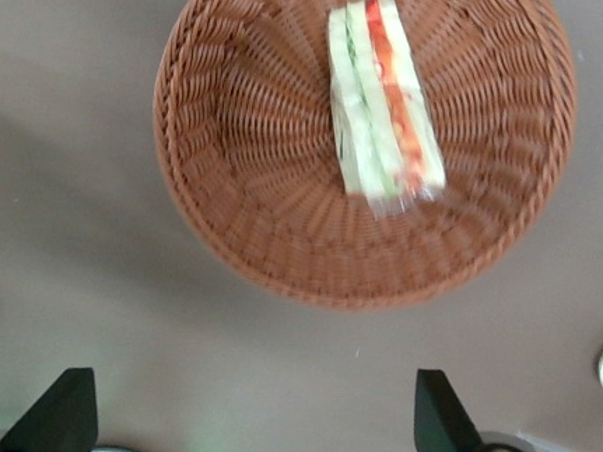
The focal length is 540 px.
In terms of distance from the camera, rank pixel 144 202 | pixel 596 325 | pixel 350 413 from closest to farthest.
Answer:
pixel 144 202 → pixel 596 325 → pixel 350 413

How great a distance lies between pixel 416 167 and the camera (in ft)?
1.038

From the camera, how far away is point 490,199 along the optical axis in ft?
1.391

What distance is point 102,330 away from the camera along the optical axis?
54.8 cm

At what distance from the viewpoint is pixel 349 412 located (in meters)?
0.583

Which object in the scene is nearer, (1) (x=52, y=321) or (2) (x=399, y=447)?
(1) (x=52, y=321)

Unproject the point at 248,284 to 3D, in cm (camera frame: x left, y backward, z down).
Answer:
(5.0, -51.2, 5.5)

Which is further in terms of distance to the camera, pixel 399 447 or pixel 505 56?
pixel 399 447

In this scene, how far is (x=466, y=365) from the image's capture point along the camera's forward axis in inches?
21.43

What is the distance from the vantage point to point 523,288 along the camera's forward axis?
49.8 centimetres

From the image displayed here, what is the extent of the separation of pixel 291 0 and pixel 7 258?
357 millimetres

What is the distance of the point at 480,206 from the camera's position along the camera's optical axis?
430mm

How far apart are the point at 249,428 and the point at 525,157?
40.7cm

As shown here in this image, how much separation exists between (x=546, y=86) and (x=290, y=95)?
182 millimetres

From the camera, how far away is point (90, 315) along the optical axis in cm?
53.9

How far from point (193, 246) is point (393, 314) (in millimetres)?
198

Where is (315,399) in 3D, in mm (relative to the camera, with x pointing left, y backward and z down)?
(-15, -577, 182)

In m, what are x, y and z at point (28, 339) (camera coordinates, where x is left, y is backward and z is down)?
(0.280, -0.559, 0.116)

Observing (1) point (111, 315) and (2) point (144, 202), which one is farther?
(1) point (111, 315)

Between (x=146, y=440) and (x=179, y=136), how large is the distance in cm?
39.0

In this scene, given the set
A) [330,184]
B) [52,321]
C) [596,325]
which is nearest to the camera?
[330,184]

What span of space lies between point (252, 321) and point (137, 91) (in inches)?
9.43

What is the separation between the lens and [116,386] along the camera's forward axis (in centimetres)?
58.3
